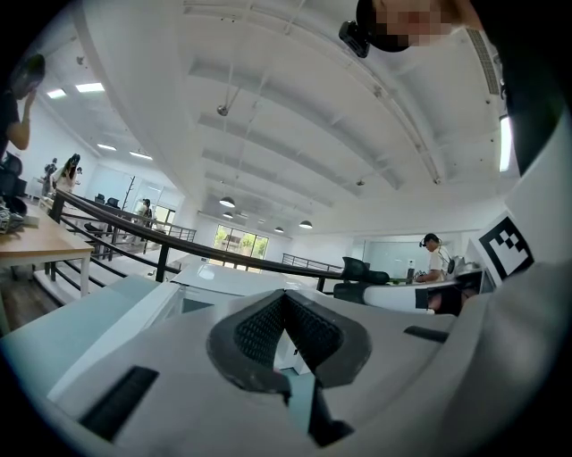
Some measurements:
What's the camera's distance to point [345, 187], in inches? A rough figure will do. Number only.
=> 162
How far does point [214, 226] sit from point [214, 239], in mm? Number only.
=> 587
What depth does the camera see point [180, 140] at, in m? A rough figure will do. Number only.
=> 2.65
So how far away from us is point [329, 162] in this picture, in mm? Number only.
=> 3384
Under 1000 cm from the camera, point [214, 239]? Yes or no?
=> Yes.
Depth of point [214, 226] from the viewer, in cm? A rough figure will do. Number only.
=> 552
